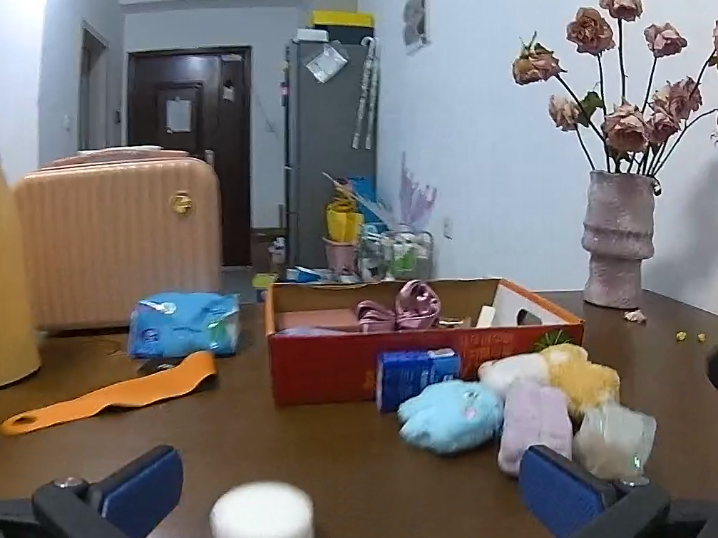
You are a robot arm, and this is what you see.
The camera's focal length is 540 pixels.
Which side of the white foam puck would I tap, left or right as seen in the image, to move it closer to the light blue plush at (452,417)?
left
To push the lilac plush at (535,408) out of the shot without it ever being centred, should the camera turn left or right?
left
Which edge of the image, left or right, should be trimmed inward to remove the yellow plush at (587,383) while keeping the light blue plush at (452,417)?
right
To crop this photo so the white foam puck is cut out but the yellow plush at (587,383) stays in, which side should be trimmed: left or right?
left
Does the light blue plush at (452,417) miss out on being the more distant of it and the white foam puck from the lens?
no
Sorting items by how far they are from the camera, closest first, does the yellow plush at (587,383) come after the white foam puck?
yes
